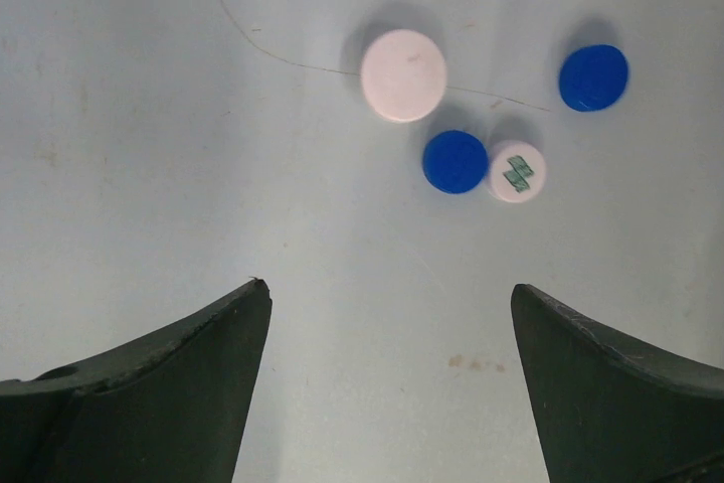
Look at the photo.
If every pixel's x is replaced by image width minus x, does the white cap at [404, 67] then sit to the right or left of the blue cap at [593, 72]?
right

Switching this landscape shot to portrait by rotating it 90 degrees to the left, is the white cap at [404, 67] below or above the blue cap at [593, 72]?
below

